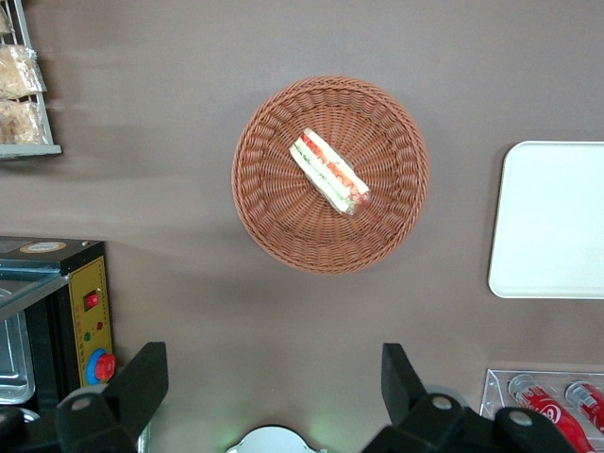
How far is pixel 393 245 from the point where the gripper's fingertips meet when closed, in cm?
42.8

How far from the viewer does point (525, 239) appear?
61.2cm

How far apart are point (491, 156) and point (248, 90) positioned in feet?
1.306

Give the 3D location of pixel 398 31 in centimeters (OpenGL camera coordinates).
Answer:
(14.0, 29.8, -54.2)

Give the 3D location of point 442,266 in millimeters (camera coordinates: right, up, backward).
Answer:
(236, -60, -628)

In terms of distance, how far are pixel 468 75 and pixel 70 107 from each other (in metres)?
0.623

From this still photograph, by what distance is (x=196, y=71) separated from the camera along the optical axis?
0.560 meters

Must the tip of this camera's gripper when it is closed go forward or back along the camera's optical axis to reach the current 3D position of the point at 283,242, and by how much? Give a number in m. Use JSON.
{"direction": "forward", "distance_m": 0.426}

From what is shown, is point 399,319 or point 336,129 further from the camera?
point 399,319

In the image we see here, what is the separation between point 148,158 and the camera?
0.592 metres

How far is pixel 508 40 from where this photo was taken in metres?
0.543

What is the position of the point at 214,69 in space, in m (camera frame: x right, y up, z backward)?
(-0.138, 0.249, -0.559)

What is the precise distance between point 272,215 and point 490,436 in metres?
0.516

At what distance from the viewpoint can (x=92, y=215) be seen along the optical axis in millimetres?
616

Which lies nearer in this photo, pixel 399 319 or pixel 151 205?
pixel 151 205

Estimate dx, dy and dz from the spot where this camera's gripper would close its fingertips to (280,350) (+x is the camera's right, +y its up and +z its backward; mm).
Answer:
(-32, -166, -506)

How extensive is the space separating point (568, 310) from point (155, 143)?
76.3 centimetres

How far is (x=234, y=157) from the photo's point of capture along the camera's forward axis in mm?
538

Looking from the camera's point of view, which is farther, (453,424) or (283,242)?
(283,242)

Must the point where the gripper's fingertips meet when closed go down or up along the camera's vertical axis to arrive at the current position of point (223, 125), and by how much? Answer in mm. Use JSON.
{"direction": "up", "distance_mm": 221}

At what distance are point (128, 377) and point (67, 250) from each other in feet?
1.767

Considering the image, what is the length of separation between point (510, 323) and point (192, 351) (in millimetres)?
578

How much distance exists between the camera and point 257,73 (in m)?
0.559

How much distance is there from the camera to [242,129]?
579mm

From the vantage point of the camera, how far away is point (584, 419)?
66.1 cm
